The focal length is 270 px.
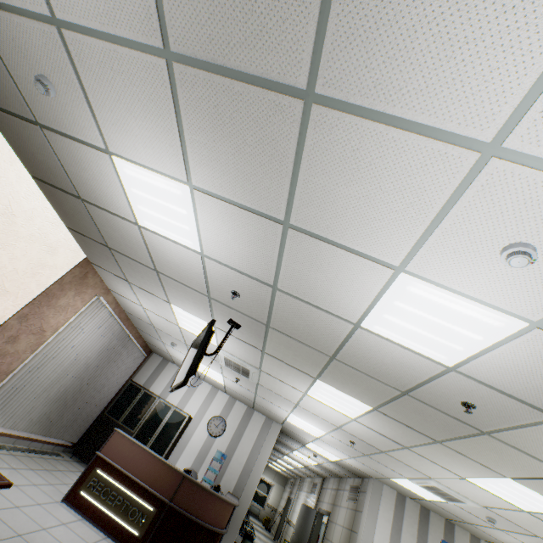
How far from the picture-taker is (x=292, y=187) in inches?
82.4

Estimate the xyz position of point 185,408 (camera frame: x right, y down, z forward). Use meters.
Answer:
(-2.71, 4.31, 8.55)

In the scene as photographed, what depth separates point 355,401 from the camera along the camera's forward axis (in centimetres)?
450

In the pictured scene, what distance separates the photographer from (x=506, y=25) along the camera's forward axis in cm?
108

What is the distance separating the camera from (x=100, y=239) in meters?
4.48

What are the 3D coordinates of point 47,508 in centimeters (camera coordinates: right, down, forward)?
(-336, 355, 407)

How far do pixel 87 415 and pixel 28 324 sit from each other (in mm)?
3865

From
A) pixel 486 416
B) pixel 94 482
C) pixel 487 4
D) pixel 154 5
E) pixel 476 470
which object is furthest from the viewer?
pixel 94 482

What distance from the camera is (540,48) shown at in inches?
42.7

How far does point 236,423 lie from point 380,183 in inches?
343

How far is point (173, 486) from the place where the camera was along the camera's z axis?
4.78 m

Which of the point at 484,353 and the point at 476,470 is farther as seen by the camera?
the point at 476,470

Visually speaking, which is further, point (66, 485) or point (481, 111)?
point (66, 485)

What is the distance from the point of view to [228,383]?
7652 mm

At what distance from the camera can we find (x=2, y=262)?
13.5ft

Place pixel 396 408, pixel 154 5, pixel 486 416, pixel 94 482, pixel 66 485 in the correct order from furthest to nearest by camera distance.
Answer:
pixel 66 485 > pixel 94 482 > pixel 396 408 > pixel 486 416 > pixel 154 5

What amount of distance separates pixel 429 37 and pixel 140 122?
2.13m

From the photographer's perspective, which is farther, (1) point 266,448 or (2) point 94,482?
(1) point 266,448

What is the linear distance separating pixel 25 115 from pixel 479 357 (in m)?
5.25

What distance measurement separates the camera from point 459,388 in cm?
293

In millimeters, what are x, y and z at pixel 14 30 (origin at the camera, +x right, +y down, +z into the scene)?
(-2083, -1959, 2203)

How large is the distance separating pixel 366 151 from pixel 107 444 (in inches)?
250

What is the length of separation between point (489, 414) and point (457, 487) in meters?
3.55
